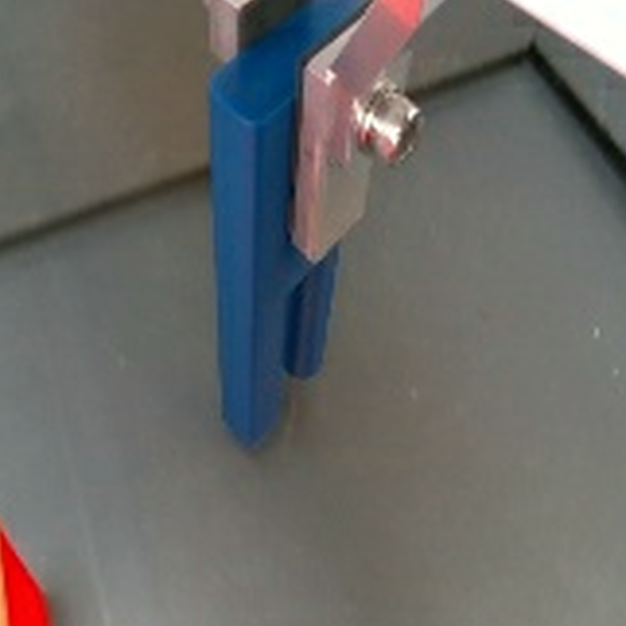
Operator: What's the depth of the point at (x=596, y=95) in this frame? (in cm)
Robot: Its depth is about 29.2 cm.
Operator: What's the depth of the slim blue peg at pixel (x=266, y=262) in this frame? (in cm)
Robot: Its depth is about 14.7 cm.
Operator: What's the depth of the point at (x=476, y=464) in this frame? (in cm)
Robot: Its depth is about 21.4 cm.
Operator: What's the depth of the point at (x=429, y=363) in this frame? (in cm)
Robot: Its depth is about 23.0 cm.
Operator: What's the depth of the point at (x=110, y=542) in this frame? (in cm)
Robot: Its depth is about 18.7 cm.
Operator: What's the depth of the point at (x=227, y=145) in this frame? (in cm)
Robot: Its depth is about 12.8 cm.
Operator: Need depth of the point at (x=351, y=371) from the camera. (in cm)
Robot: Looks like 22.5 cm.
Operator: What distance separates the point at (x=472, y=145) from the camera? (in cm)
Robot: It's about 28.5 cm away.
